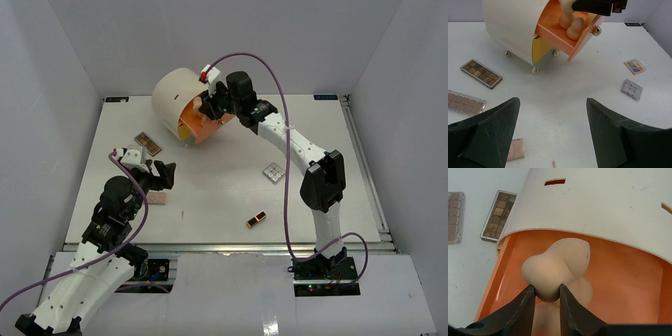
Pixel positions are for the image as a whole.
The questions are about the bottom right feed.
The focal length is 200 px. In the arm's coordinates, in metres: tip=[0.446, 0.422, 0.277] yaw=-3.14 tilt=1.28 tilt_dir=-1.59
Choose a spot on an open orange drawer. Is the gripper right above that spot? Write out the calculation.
Open orange drawer: pixel (636, 279)
Going straight down, the gripper lands at: (547, 289)
Offset right in the picture ~ 0.104 m
Offset up in the picture ~ 0.034 m
Picture right, in the arm's axes = (cos(yaw), sin(yaw)) = (cos(-3.14), sin(-3.14)) = (-1.000, -0.002)
Picture up, in the arm's axes = (-sin(yaw), cos(yaw)) = (0.002, -1.000)
Move = offset right * picture right + offset up * picture up = 0.104 * (-1.000, -0.002) + 0.034 * (0.002, -1.000) = (-0.104, -0.034) m
Target = tip + move = (0.446, 0.422) + (-0.104, -0.034) = (0.342, 0.388) m
Length of the move = sqrt((-0.104)**2 + (-0.034)**2) = 0.109 m
Lined up (within 0.02 m)? 0.109 >= 0.02, so no
